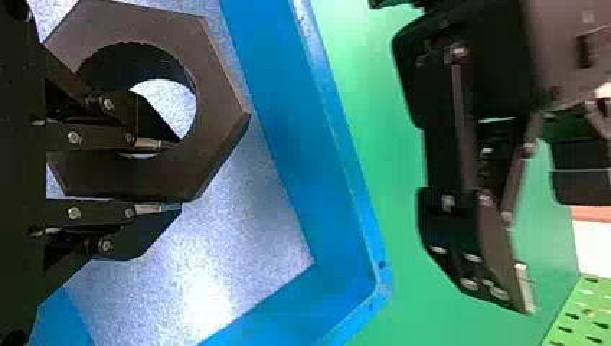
What's the distance from my viewpoint to the point at <180, 216>? about 254mm
How much distance lies between the point at <548, 245> and the point at <384, 88>, point to point? about 605mm
what is distance of the point at <384, 88> to the camera about 405mm
Is it more than 730mm from the camera to the point at <486, 325>? no
